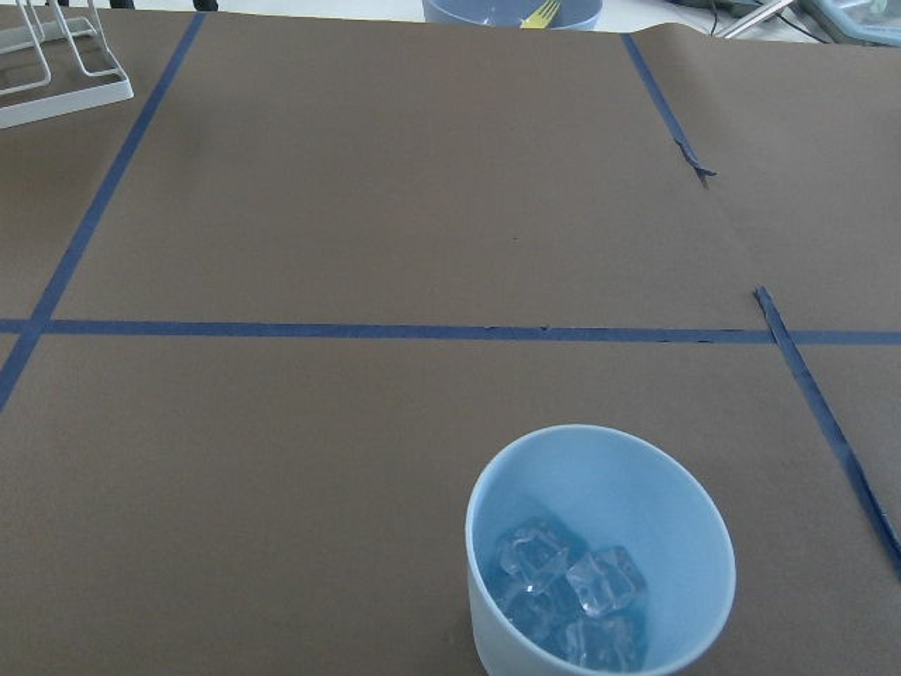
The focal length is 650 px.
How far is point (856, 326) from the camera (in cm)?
37.8
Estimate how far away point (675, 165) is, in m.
0.48
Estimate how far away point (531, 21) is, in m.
0.76
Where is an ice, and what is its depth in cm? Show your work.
Position in the image: (606, 578)
Opposite edges: (577, 595), (633, 565)
Span in pixels = sqrt((633 - 577)^2 + (595 - 565)^2) = 64 px
Real span: about 2.3 cm
Distance = focal length * real span / span in pixels = 650 * 2.3 / 64 = 23.4 cm
